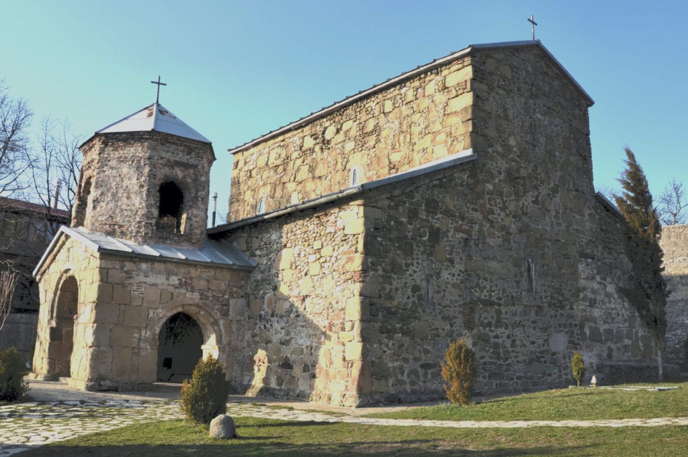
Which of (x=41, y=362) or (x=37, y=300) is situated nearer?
(x=41, y=362)

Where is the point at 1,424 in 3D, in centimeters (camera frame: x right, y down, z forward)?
(-503, 289, 878)

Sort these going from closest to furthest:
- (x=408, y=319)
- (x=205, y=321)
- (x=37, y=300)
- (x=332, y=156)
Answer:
1. (x=408, y=319)
2. (x=205, y=321)
3. (x=332, y=156)
4. (x=37, y=300)

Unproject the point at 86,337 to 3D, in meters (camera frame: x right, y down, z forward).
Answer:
(-5.51, 2.34, 12.77)

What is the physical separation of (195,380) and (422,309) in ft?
16.5

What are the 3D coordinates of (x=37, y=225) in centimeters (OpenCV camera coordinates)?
(-1502, -16, 2931)

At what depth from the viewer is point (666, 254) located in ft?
78.9

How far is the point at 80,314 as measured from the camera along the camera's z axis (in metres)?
13.2

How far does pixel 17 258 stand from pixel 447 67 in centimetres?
1984

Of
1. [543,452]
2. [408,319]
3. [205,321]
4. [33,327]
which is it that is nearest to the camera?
[543,452]

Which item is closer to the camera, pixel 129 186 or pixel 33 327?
pixel 129 186

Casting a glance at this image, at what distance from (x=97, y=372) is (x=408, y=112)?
945cm

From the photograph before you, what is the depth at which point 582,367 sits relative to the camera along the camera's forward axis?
43.8 feet

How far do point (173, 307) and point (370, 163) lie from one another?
6.25 m

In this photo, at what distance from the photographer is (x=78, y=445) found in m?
7.47

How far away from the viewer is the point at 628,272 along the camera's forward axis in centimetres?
1691

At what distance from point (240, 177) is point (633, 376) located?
13.8 m

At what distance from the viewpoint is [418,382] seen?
11.9 meters

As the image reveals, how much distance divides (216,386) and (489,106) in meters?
9.17

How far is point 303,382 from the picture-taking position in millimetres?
12523

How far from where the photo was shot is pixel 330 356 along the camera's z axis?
1190 cm

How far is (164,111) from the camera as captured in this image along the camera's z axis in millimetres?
15828

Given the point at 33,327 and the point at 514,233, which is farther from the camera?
the point at 33,327
